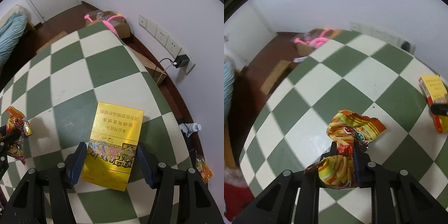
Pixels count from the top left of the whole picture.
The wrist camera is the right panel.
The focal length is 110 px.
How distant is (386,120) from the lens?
0.16 metres

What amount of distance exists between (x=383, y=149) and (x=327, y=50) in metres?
0.27

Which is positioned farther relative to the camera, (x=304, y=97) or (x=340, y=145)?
(x=304, y=97)

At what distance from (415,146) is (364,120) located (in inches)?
4.29

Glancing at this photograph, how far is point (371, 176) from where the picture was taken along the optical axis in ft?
0.21

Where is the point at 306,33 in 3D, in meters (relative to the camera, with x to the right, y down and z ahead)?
(-0.305, -0.778, 0.814)

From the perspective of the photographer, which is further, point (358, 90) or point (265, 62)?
point (265, 62)

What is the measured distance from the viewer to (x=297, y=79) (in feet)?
0.79

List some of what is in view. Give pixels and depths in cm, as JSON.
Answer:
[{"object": "box", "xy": [433, 96], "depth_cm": 11.7}]

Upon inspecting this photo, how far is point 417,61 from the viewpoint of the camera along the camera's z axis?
0.18 meters

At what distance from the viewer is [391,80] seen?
0.18 m

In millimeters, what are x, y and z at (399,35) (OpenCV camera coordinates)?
(311, -402, 363)

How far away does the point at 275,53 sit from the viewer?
123.8 cm

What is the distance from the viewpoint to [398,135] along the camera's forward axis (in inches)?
5.80

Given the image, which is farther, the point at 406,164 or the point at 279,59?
the point at 279,59

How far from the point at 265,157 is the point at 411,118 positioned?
1.052 ft

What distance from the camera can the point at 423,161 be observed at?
4.71 inches

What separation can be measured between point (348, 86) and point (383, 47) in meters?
0.15
